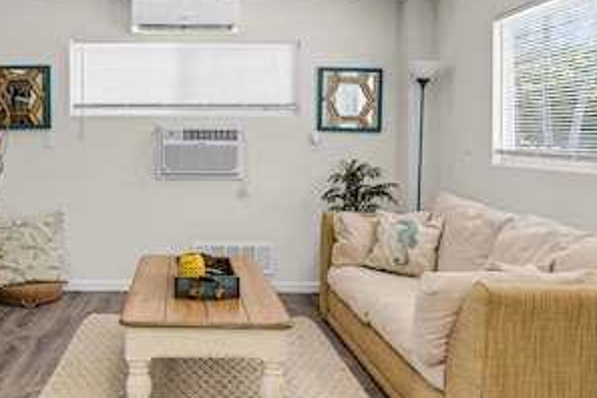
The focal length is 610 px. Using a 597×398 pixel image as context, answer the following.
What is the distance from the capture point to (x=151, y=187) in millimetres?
4970

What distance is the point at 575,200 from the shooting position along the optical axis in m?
3.47

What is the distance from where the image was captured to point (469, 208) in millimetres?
4131

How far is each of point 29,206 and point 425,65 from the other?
3361 mm

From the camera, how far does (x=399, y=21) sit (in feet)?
16.9

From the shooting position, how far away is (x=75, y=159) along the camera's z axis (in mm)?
4841

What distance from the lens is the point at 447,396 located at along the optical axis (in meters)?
2.61

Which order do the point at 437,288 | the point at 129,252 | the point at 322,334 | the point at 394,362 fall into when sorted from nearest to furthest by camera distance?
1. the point at 437,288
2. the point at 394,362
3. the point at 322,334
4. the point at 129,252

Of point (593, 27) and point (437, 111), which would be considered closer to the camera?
point (593, 27)

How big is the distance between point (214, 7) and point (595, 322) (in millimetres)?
3443

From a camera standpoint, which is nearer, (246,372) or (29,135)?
(246,372)

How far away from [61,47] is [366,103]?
2.60 metres

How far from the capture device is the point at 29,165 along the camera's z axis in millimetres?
4783

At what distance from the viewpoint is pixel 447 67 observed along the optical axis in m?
4.84

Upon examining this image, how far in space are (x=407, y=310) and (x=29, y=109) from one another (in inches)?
132

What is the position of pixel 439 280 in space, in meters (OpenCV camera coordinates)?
(0.53, 0.30, 2.57)

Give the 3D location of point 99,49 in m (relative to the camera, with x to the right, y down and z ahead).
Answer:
(-1.67, -1.26, 4.80)

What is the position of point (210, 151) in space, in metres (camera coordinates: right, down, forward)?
(-0.74, -0.40, 4.95)

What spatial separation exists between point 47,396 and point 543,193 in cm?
291

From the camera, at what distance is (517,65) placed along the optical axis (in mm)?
4101

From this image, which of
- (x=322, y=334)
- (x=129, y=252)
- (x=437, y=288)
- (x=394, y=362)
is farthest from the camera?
(x=129, y=252)

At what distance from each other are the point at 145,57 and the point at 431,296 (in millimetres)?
3314
